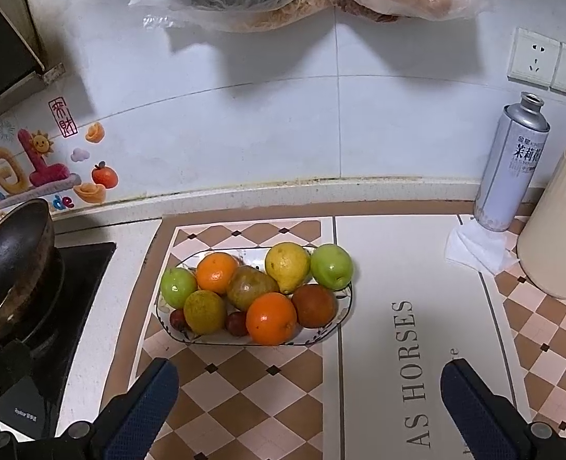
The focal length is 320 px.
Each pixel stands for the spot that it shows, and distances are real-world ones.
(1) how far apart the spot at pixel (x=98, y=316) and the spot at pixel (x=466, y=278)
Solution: Roughly 60.0 centimeters in a straight line.
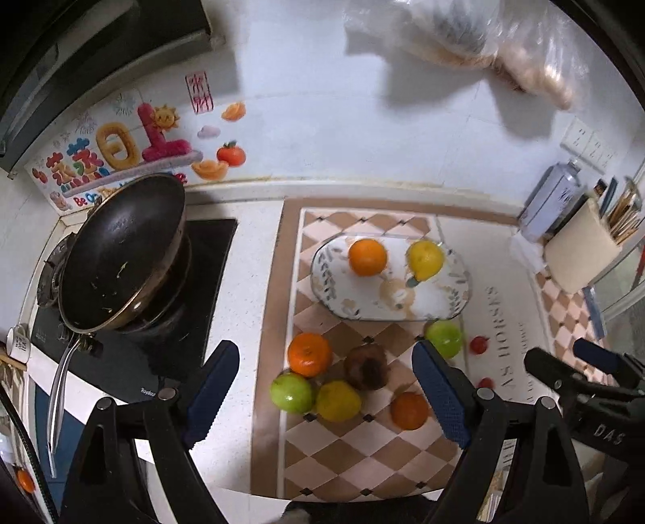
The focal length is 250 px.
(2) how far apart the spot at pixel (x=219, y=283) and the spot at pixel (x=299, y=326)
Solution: Roughly 16.5 centimeters in a straight line.
